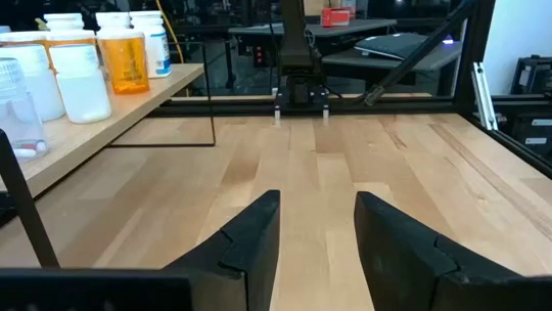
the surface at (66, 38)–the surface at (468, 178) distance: 20.6 in
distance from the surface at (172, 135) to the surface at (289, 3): 13.2 in
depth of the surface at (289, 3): 23.9 in
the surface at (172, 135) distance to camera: 25.8 in
